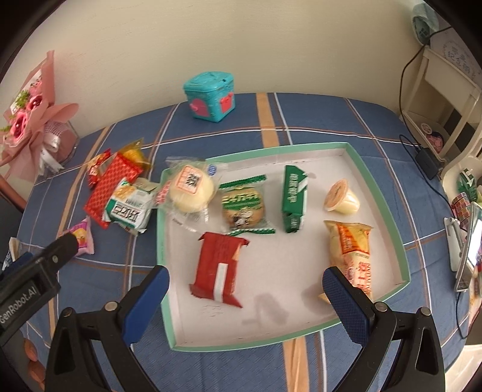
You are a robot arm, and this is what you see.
When passing the round bun over to the orange-topped packet at pixel (351, 250), does the object travel rightward in the photo?

Yes.

Should I advise someone starting from the red packet at pixel (218, 266) to search to the left in the image for the orange-topped packet at pixel (351, 250)?

No.

If this photo were printed on thin paper and viewed from the printed side, on which side would the jelly cup be: right or left?

Right.

Claim one: the jelly cup sits left of the cookie pack. Claim two: the jelly cup sits right of the cookie pack. Which claim is true, the second claim or the first claim?

The second claim.

